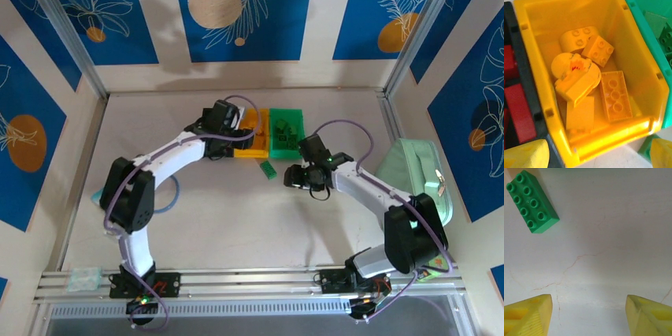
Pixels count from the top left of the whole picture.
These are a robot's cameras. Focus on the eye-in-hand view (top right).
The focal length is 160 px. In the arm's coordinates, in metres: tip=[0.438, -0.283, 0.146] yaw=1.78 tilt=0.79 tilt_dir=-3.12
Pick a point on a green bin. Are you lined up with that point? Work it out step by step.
Green bin: pixel (650, 5)
Spot straight below the gripper: (586, 145)
Error right in the image ≈ 0.093 m
Error up in the image ≈ 0.192 m
Image right, in the arm's axes = (cos(yaw), sin(yaw)) = (cos(1.78), sin(1.78)) = (-0.208, 0.978)
Image up, in the arm's axes = (-sin(yaw), cos(yaw)) = (-0.978, -0.208)
Move = error right · image right + error up · image up = 0.093 · (-0.208, 0.978) + 0.192 · (-0.978, -0.208) = (-0.207, 0.051) m
Target = tip + move = (0.438, -0.283) + (-0.207, 0.051) = (0.231, -0.232) m
Distance to move = √((-0.207)² + 0.051²) = 0.213 m
Lined up (within 0.02 m)? 0.213 ≥ 0.02, so no
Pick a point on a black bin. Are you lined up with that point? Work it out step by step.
Black bin: pixel (530, 92)
Spot straight below the gripper: (586, 145)
Error right in the image ≈ -0.052 m
Error up in the image ≈ 0.046 m
Image right, in the arm's axes = (cos(yaw), sin(yaw)) = (cos(1.78), sin(1.78)) = (-0.208, 0.978)
Image up, in the arm's axes = (-sin(yaw), cos(yaw)) = (-0.978, -0.208)
Move = error right · image right + error up · image up = -0.052 · (-0.208, 0.978) + 0.046 · (-0.978, -0.208) = (-0.034, -0.060) m
Target = tip + move = (0.438, -0.283) + (-0.034, -0.060) = (0.404, -0.343) m
Distance to move = √((-0.034)² + (-0.060)²) = 0.069 m
Lined up (within 0.02 m)? 0.069 ≥ 0.02, so no
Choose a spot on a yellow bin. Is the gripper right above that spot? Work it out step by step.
Yellow bin: pixel (588, 9)
Spot straight below the gripper: (586, 145)
Error right in the image ≈ 0.000 m
Error up in the image ≈ 0.158 m
Image right, in the arm's axes = (cos(yaw), sin(yaw)) = (cos(1.78), sin(1.78)) = (-0.208, 0.978)
Image up, in the arm's axes = (-sin(yaw), cos(yaw)) = (-0.978, -0.208)
Move = error right · image right + error up · image up = 0.000 · (-0.208, 0.978) + 0.158 · (-0.978, -0.208) = (-0.155, -0.033) m
Target = tip + move = (0.438, -0.283) + (-0.155, -0.033) = (0.283, -0.316) m
Distance to move = √((-0.155)² + (-0.033)²) = 0.158 m
Lined up (within 0.02 m)? 0.158 ≥ 0.02, so no
